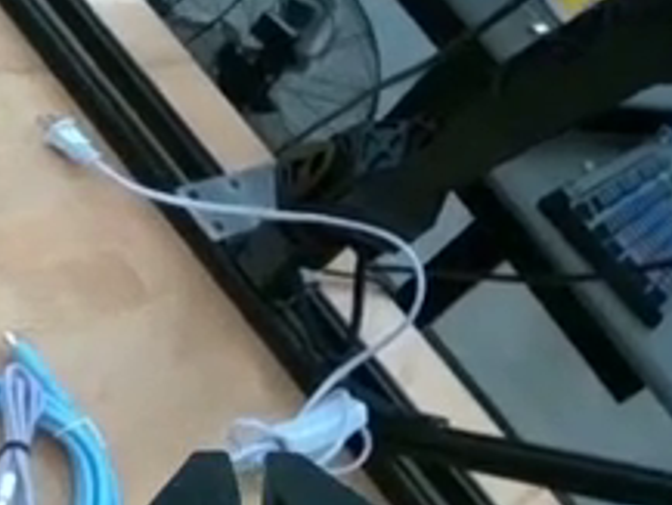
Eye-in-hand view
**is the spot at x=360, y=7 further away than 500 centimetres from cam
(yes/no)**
no

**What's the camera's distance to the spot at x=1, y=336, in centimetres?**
approximately 55.9 centimetres

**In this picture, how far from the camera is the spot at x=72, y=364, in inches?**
approximately 23.0 inches

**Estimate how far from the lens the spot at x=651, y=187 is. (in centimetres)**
approximately 114.5 centimetres

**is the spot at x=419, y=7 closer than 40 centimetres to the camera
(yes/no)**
no

